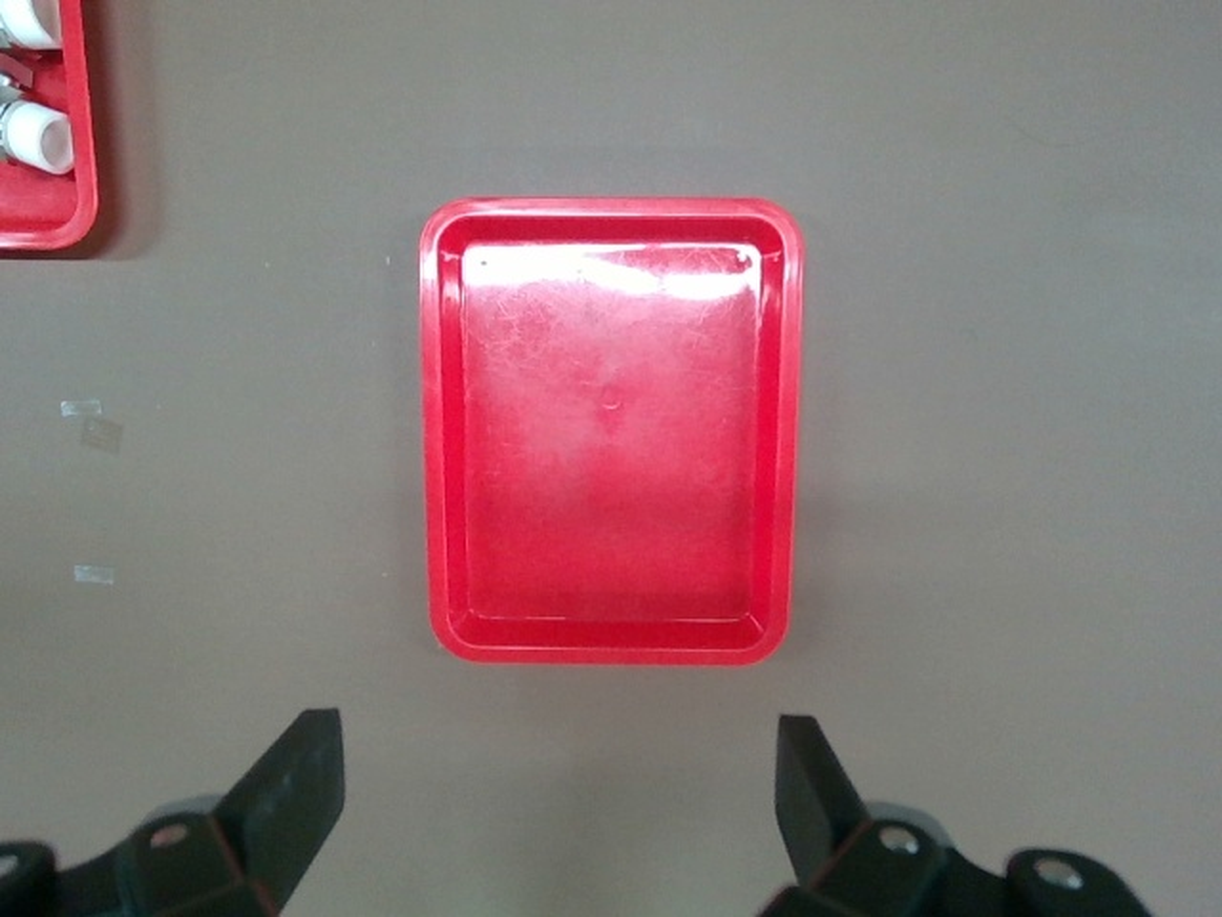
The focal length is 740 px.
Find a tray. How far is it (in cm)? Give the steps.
Location: (442, 419)
Endpoints: (607, 663), (611, 198)
Apparent size = sqrt((611 - 607)^2 + (663 - 198)^2) = 465 px
True size ≈ 33.3 cm
Distance from the camera = focal length * true size / apparent size = 740 * 33.3 / 465 = 53.0 cm
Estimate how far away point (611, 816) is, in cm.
59.8
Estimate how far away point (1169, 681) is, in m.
0.574
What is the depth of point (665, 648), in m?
0.546
